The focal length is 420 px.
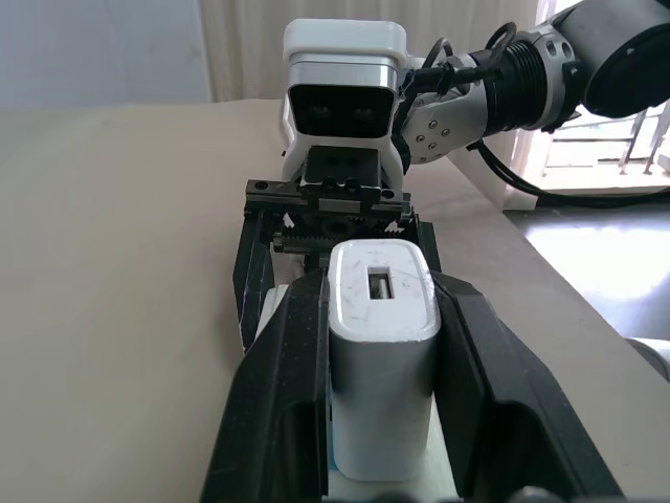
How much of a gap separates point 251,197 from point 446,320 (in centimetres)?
12.3

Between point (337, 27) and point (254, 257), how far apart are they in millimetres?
91

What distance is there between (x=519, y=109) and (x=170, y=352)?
9.75 inches

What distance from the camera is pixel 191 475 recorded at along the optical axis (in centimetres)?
13.4

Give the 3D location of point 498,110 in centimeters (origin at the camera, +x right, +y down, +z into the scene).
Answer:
(10.4, -9.0, 26.2)

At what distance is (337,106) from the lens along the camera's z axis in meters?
0.16

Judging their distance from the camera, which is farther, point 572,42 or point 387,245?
point 572,42

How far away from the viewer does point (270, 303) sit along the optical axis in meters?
0.15

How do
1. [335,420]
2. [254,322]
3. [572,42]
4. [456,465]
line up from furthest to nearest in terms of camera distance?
[572,42]
[254,322]
[335,420]
[456,465]

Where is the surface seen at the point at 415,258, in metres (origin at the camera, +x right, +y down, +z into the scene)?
(0.018, 0.001, 0.093)

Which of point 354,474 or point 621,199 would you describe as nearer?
point 354,474

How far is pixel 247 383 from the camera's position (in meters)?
0.06

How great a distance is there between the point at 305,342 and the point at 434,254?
11.6cm

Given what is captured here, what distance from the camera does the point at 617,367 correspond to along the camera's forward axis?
0.18 meters

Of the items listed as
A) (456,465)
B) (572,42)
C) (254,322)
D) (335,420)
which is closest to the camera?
(456,465)

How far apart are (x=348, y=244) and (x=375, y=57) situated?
0.266 feet

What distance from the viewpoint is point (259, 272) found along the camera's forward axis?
16.7 centimetres

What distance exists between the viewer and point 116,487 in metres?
0.13

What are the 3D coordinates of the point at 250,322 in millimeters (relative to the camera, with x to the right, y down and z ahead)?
(-31, 26, 155)

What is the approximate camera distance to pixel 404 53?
0.479 feet

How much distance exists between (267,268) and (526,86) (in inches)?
7.86

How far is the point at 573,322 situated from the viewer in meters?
0.20
